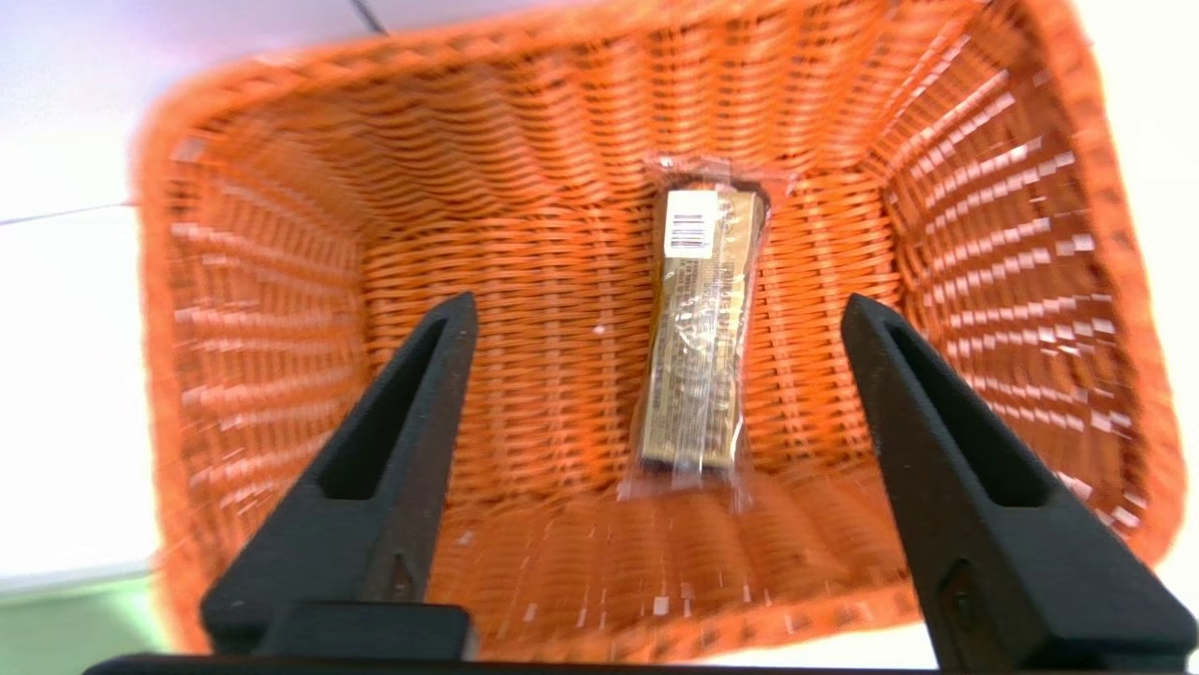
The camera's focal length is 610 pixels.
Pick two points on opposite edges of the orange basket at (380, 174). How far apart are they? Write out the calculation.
Real size ≈ 29.4 cm
Edges: (153, 408), (1137, 252)
Size in pixels = √((1137 - 153)² + (408 - 252)²) = 996 px
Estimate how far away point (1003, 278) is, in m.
0.206
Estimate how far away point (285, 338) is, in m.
0.224
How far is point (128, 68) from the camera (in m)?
0.200
